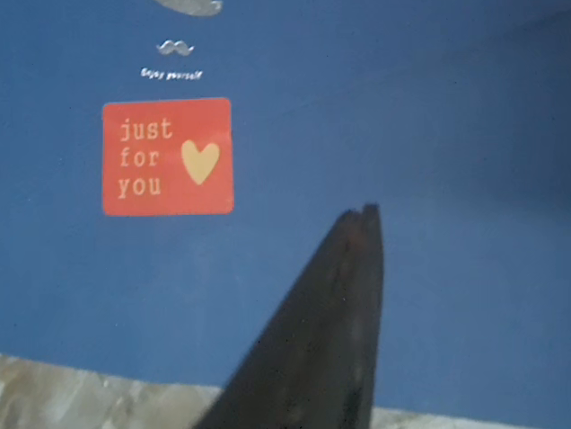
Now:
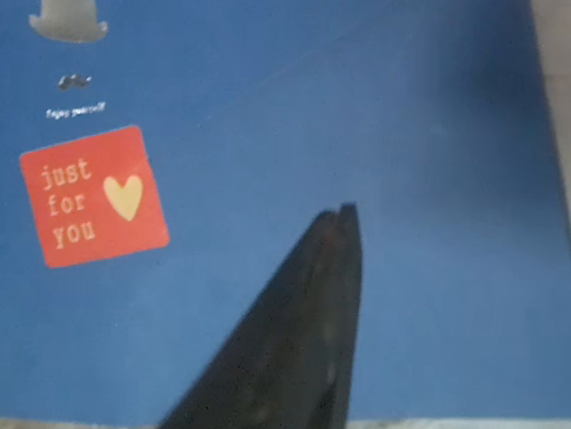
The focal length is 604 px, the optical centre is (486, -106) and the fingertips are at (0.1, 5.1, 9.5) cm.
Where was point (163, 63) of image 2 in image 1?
[266, 49]
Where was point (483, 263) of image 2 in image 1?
[513, 280]
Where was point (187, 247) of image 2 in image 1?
[247, 218]
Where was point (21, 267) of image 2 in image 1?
[73, 210]
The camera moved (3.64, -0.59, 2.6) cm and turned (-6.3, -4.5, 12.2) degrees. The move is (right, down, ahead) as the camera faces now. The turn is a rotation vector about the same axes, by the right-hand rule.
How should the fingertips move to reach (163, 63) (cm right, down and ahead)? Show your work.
Match in image 1: (266, 49)
Lens distortion: small
Corrected for the turn = (266, 49) rotated by (6.3, 4.5, -12.2) degrees = (351, 13)
Parallax in x = 351 − 163 = 188 px
Pixels from centre = 351 − 486 = -135 px
Depth = (focal length × move right − pixels from centre × move ahead) / parallax = (604 × 3.64 − (-135) × 2.6) / 188 = (2198.56 − (-351)) / 188 = 2549.56 / 188 = 13.6 cm
Right of the camera ≈ -7.3 cm
Down from the camera ≈ 3.6 cm
Offset = (right, down, depth) − fingertips = (-7.3, 3.6, 13.6) − (0.1, 5.1, 9.5) = (-7.4, -1.5, 4.1) cm
Would the fingertips close on that exact spot? no
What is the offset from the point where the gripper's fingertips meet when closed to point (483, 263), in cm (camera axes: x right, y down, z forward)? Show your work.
Match in image 1: (513, 280)
Lens distortion: small
Corrected for the turn = (513, 280) rotated by (6.3, 4.5, -12.2) degrees = (628, 178)
Parallax in x = 628 − 483 = 145 px
Pixels from centre = 628 − 486 = 142 px
Depth = (focal length × move right − pixels from centre × move ahead) / parallax = (604 × 3.64 − 142 × 2.6) / 145 = (2198.56 − 369.2) / 145 = 1829.36 / 145 = 12.6 cm
Right of the camera ≈ -0.1 cm
Down from the camera ≈ 7.2 cm
Offset = (right, down, depth) − fingertips = (-0.1, 7.2, 12.6) − (0.1, 5.1, 9.5) = (-0.2, 2.1, 3.1) cm
Would the fingertips close on that exact spot? no
